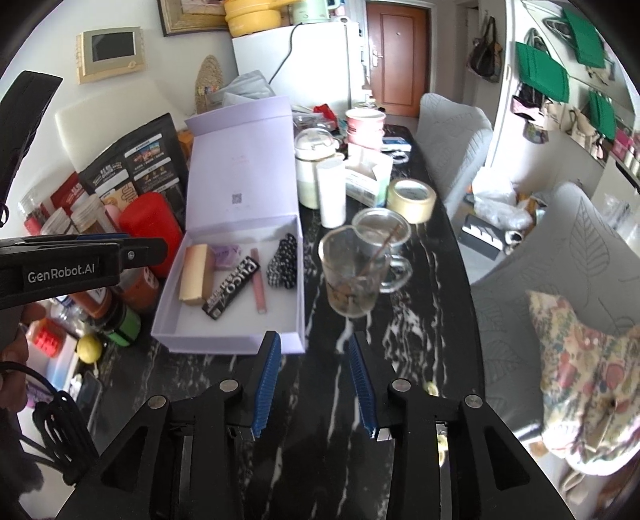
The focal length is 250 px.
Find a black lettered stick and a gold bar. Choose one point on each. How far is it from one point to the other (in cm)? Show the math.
Black lettered stick: pixel (232, 288), depth ≈ 37.4 cm
Gold bar: pixel (194, 274), depth ≈ 37.3 cm
Difference in the image plane ≈ 7.2 cm
Depth difference = 37.4 - 37.3 = 0.1 cm
Straight-line distance = √(difference in the image plane² + depth difference²) = √(7.2² + 0.1²) = 7.2 cm
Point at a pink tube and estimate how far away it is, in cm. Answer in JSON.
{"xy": [258, 280], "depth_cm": 39.4}
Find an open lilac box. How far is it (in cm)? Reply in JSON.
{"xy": [224, 344], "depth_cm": 30.8}
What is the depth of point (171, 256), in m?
0.409
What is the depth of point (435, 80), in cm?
233.6
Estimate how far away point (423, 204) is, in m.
0.439
